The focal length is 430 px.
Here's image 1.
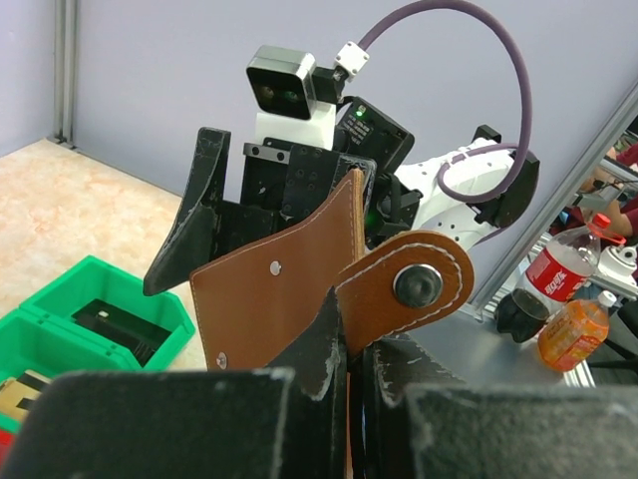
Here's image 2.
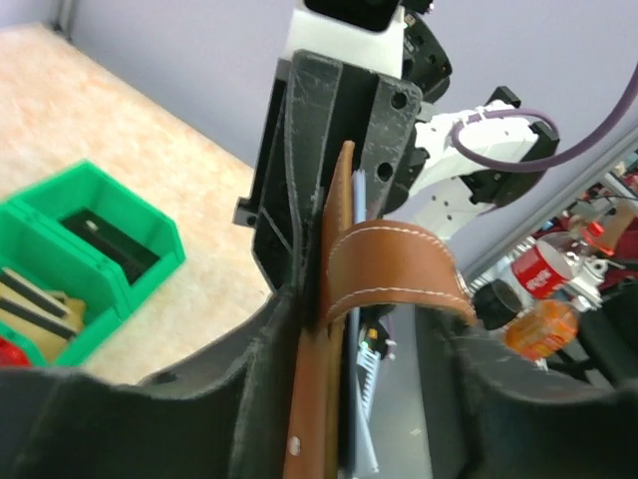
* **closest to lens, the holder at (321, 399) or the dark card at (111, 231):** holder
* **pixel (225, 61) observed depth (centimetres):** 87
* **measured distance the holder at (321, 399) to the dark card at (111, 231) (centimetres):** 58
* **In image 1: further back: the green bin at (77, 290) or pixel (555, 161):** pixel (555, 161)
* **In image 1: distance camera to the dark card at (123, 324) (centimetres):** 64
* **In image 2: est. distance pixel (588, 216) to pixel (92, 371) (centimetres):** 106
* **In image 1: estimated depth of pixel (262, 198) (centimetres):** 33
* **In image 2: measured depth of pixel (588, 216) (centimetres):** 100
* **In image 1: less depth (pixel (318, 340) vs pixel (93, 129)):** pixel (318, 340)
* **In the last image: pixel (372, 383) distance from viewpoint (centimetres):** 71
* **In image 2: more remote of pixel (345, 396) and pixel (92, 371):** pixel (92, 371)
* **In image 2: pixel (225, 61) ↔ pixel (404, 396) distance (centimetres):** 72
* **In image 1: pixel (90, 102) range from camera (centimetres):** 96
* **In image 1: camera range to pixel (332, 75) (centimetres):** 29
